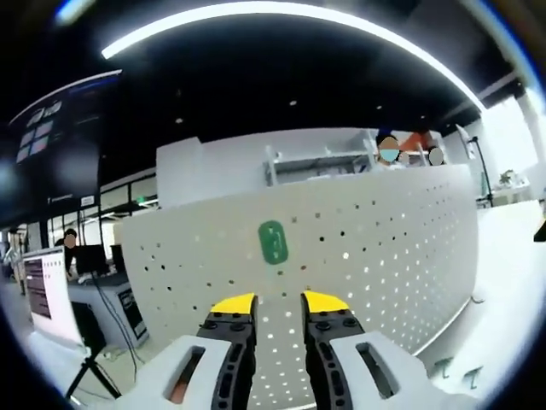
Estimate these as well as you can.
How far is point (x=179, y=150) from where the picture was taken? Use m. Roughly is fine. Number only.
2.5

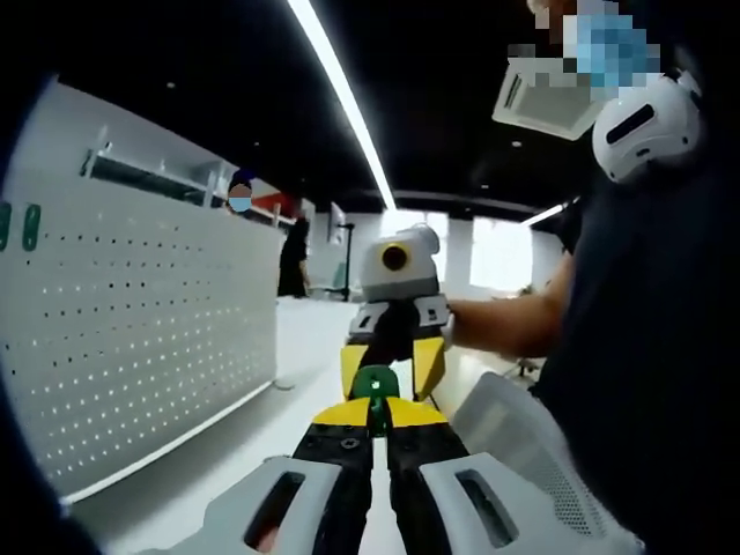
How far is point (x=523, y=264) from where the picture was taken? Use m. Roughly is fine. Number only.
4.9

